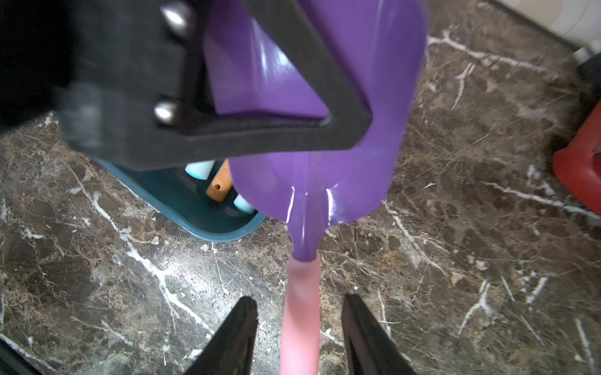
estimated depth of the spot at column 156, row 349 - 9.9 in
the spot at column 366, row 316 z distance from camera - 3.1 in
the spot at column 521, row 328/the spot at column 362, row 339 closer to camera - the spot at column 362, row 339
